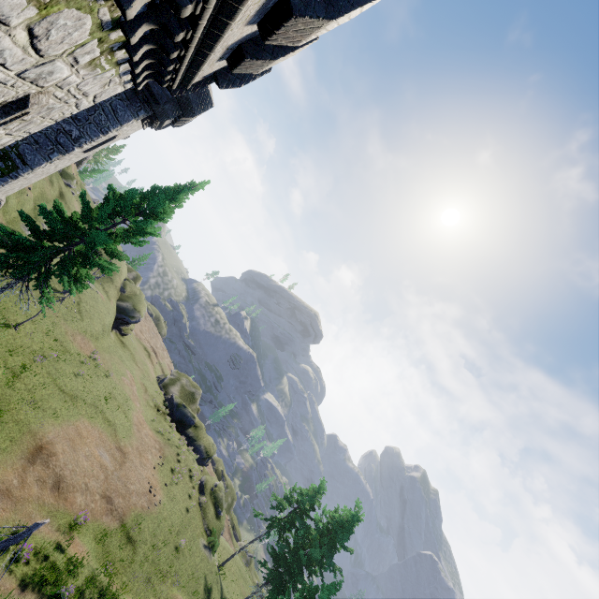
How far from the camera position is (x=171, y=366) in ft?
237

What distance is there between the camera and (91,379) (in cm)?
2733

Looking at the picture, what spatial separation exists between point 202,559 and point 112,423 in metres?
13.9

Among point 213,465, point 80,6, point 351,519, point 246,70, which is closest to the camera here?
point 80,6

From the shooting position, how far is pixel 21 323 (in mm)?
20672

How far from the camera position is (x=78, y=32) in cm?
359

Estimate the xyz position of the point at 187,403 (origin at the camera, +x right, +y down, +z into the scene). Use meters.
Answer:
(-18.56, 17.31, 49.69)

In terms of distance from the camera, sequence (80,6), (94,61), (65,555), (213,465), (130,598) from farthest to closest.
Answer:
(213,465) → (130,598) → (65,555) → (94,61) → (80,6)

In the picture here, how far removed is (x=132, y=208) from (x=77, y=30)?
1489 cm

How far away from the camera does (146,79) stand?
23.7ft

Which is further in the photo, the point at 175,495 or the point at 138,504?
the point at 175,495

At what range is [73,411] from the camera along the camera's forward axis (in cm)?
2194

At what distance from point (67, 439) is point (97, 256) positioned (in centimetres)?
1264

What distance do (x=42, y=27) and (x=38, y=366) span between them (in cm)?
2477

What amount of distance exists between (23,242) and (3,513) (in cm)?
1187

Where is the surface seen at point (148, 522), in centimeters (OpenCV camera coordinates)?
(-1125, 1662, 2230)

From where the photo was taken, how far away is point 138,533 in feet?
67.1

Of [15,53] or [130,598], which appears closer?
[15,53]

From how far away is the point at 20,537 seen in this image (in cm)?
816

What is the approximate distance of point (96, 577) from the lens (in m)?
15.4

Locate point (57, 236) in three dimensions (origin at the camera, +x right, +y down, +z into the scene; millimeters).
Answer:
(-11663, -3045, 14438)

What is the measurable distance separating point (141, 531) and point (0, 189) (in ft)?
76.6

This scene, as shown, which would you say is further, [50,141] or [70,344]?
[70,344]
